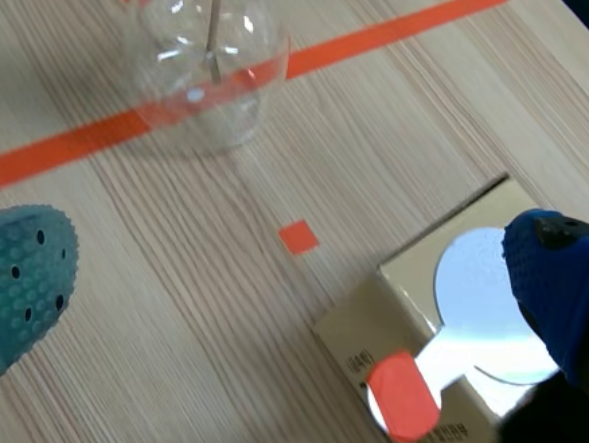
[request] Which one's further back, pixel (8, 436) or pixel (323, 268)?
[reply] Pixel (323, 268)
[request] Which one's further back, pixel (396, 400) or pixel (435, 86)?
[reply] Pixel (435, 86)
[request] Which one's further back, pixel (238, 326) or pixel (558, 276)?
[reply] Pixel (238, 326)
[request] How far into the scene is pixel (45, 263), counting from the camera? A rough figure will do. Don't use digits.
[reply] Four inches
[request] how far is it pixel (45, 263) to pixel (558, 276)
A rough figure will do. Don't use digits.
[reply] Four inches
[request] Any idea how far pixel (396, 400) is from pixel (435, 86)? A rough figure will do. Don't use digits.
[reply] Eleven inches
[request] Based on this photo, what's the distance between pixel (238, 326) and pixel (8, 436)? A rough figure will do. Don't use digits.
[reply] Five inches
